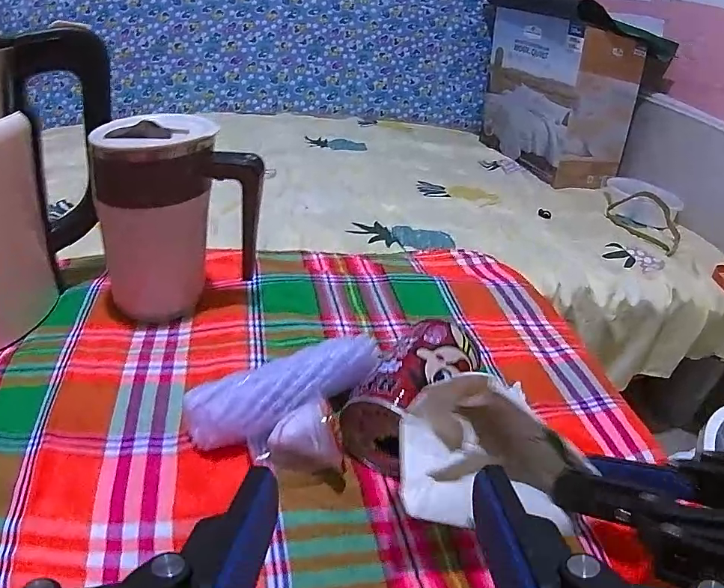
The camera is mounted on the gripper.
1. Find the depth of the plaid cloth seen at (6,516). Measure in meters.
0.156 m.
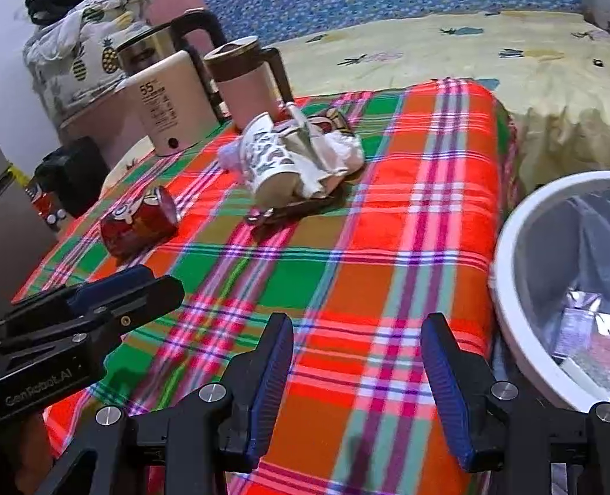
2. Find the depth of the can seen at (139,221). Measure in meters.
0.345 m.
